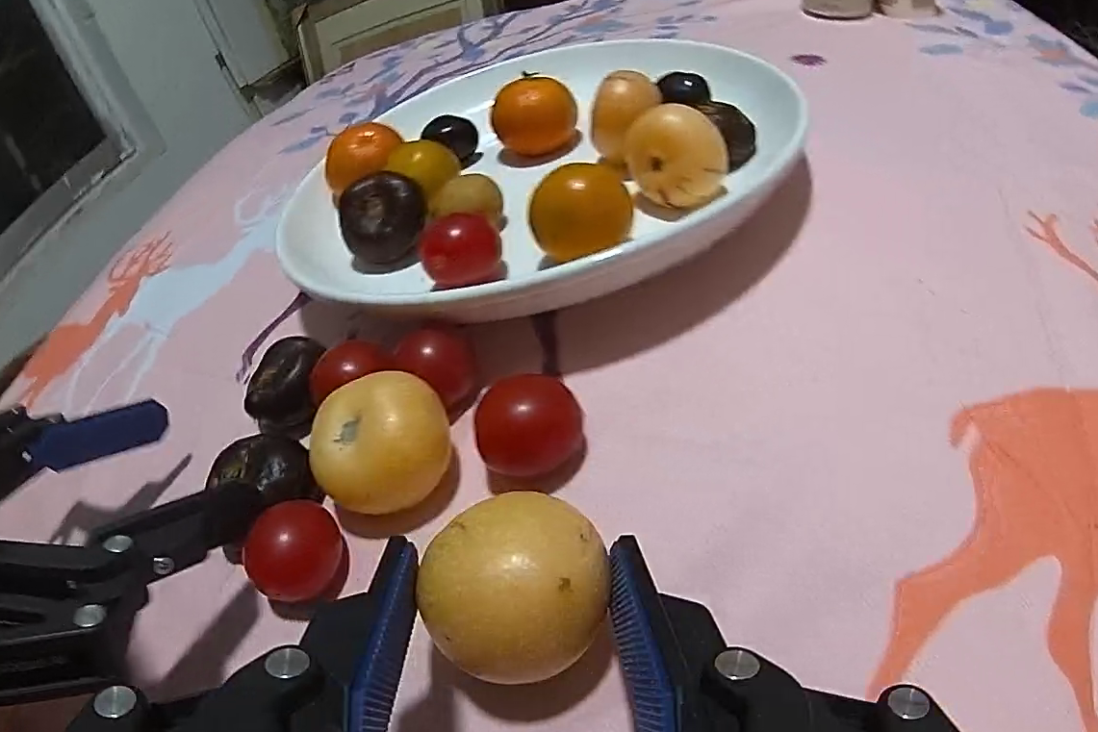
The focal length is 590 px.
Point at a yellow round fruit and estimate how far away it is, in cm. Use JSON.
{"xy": [513, 587], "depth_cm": 10.2}
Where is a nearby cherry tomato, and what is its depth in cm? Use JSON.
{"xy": [292, 548], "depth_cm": 14.9}
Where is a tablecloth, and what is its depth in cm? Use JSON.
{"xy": [847, 344], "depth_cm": 16.5}
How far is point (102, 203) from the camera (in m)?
1.11
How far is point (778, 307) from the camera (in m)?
0.18
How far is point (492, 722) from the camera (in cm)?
12.5
